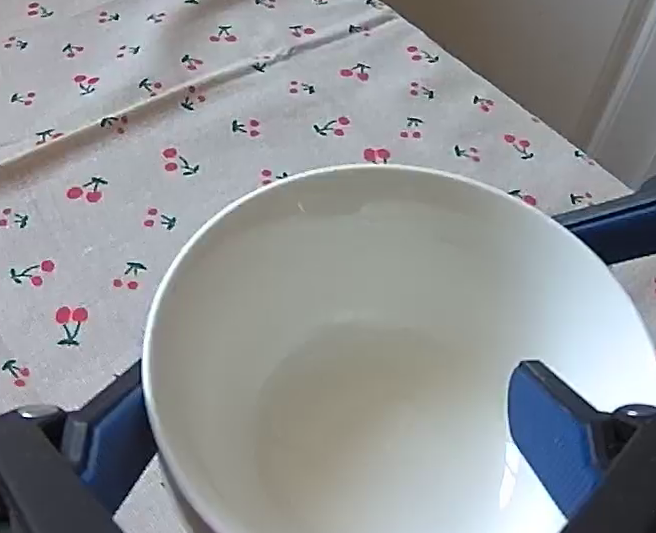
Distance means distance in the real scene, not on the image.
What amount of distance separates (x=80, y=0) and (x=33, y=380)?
24.4cm

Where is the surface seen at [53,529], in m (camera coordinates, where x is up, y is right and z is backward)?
(-0.029, -0.030, -0.075)

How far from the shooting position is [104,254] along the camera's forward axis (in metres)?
0.283

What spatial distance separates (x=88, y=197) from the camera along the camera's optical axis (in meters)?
0.299

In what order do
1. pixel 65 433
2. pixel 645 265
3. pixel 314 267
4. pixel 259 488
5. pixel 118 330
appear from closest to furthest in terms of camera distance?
pixel 65 433 < pixel 259 488 < pixel 314 267 < pixel 118 330 < pixel 645 265

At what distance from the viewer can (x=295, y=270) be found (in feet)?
0.610

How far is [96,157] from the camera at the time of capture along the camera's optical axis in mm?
314

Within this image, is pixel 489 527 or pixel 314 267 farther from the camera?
pixel 314 267

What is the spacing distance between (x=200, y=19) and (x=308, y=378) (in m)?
0.264

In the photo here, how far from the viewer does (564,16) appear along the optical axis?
746 mm

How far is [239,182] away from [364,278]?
0.136 m

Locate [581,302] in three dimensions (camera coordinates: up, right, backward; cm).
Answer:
(-1.0, 6.3, -18.0)

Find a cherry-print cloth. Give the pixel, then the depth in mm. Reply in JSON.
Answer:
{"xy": [4, 126], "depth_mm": 320}

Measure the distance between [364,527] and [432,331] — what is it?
59 mm

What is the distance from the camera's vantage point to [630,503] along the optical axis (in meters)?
0.077

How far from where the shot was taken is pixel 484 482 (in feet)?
0.581

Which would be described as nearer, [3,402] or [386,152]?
[3,402]

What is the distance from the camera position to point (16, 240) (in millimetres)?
280

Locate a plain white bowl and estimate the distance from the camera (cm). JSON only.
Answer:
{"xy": [374, 406], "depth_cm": 18.9}
